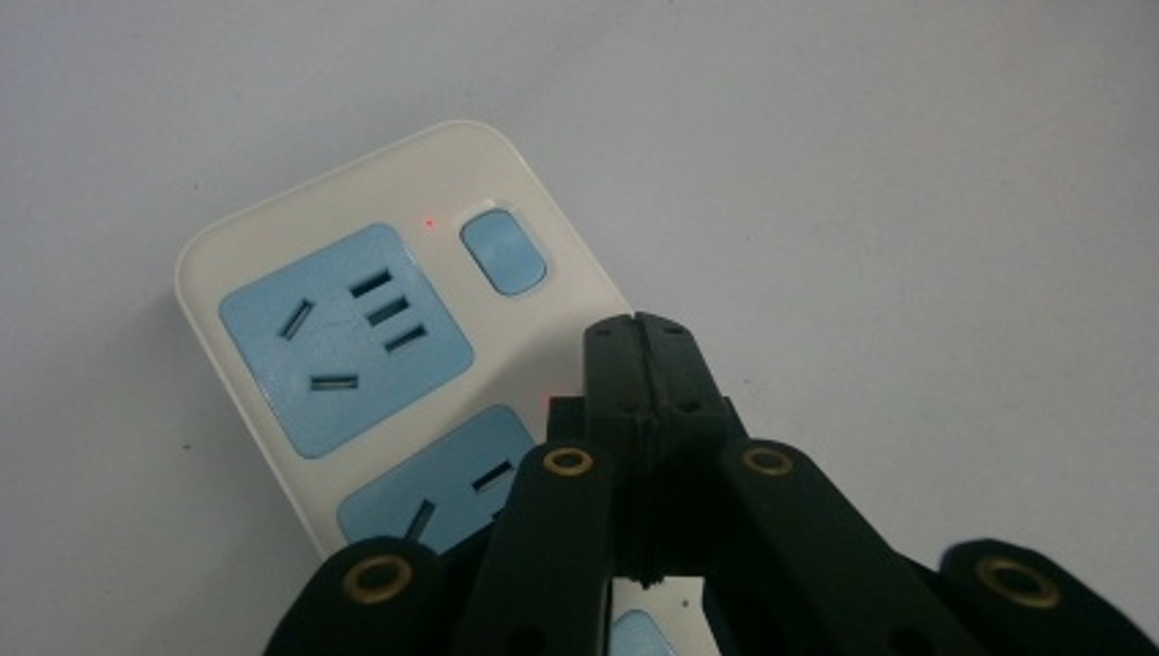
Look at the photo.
### How far is the switch near (501,247) from where the picture was taken in centimeters? Leave out the unit.
12.0

### How wide does the switch near (501,247) measure in centimeters? Leave out the unit.
1.1

### The switch near (501,247) — how long is it in centimeters? Leave out the unit.
1.8

